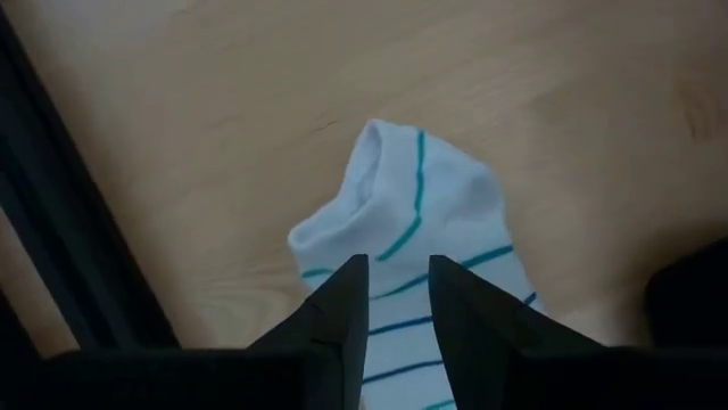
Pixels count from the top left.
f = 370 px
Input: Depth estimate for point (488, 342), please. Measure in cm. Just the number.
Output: 6.7
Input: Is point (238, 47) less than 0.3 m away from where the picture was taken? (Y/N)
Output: Y
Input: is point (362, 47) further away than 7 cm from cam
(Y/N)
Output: Y
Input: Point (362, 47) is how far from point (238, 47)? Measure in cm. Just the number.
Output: 4.9
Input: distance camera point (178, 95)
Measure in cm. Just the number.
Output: 14.4
